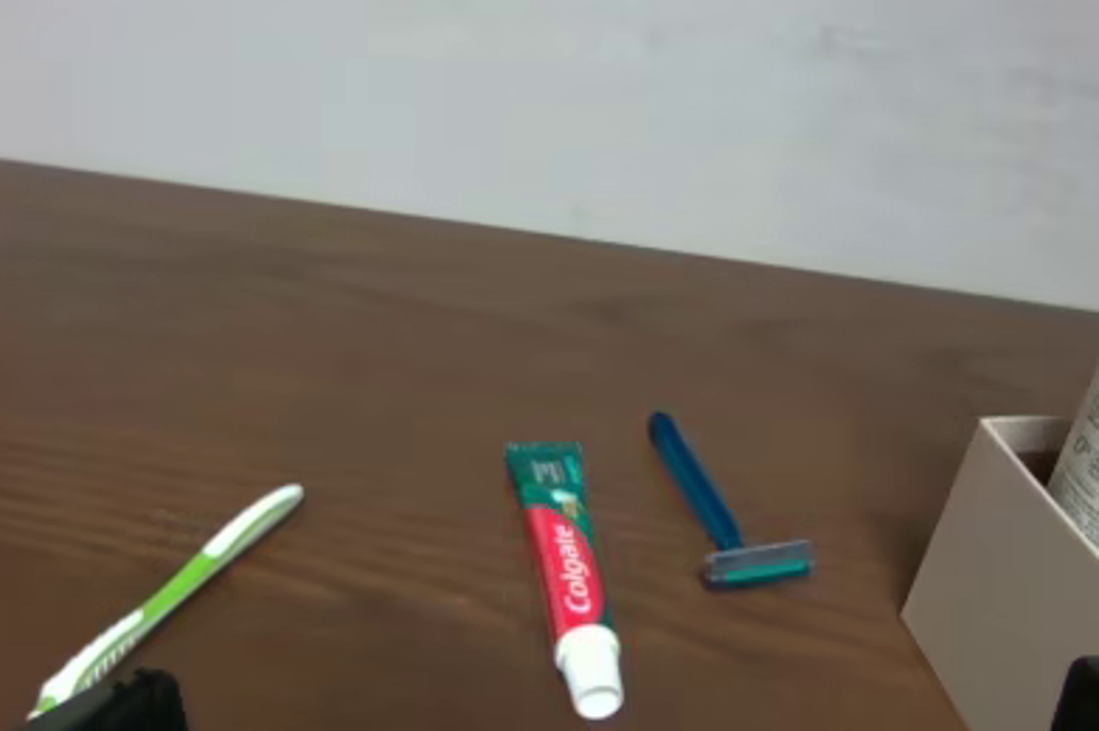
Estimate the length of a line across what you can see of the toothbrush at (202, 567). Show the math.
Real size: about 11.8 cm
Opposite edges: (29, 718), (297, 486)
Apparent size = sqrt((297 - 29)^2 + (718 - 486)^2) = 354 px
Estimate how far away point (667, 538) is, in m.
0.375
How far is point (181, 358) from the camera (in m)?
0.450
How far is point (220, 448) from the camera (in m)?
0.393
